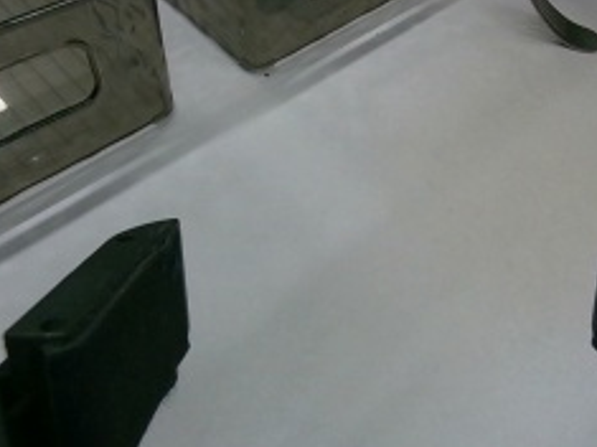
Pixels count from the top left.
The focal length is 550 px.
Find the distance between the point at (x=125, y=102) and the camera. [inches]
9.4 in.

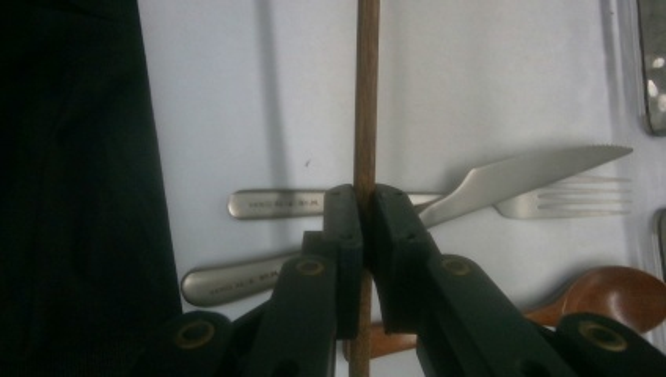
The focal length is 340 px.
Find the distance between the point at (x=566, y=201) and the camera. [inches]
7.4 in.

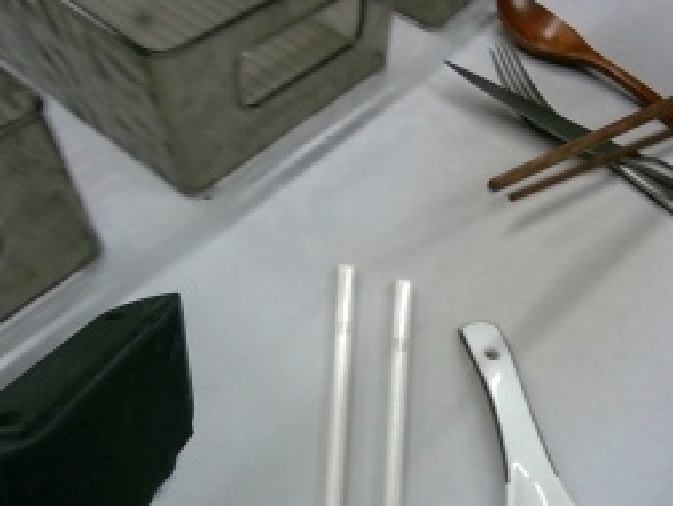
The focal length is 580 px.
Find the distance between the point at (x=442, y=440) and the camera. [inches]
8.2 in.

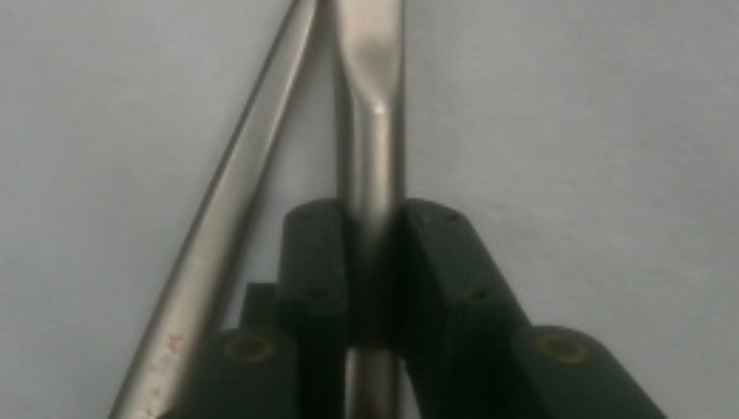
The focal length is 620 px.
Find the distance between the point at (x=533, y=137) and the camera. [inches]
4.6 in.

